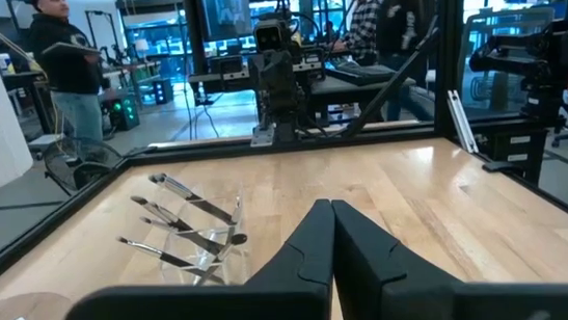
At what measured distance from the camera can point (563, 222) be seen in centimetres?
40.0

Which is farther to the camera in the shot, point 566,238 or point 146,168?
point 146,168

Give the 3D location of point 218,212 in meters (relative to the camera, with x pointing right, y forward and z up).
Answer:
(-0.081, 0.425, -0.065)

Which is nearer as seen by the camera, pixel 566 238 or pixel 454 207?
pixel 566 238

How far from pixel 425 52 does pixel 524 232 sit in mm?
441

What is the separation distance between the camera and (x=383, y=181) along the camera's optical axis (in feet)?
1.867

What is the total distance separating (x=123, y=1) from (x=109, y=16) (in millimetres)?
281

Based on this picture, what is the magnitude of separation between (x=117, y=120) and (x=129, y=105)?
0.839 ft

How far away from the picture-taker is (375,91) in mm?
1125

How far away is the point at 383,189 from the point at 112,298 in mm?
535

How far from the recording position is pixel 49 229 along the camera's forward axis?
1.711ft

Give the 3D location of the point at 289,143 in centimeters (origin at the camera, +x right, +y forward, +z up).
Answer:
(1.3, 77.0, 3.7)

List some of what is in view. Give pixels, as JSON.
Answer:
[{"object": "sticks", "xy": [191, 225]}]

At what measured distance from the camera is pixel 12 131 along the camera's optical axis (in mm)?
240

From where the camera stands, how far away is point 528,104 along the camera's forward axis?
0.771 metres

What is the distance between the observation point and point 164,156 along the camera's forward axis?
2.565 feet

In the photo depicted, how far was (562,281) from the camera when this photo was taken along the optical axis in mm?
315

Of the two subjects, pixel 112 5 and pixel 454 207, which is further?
pixel 112 5
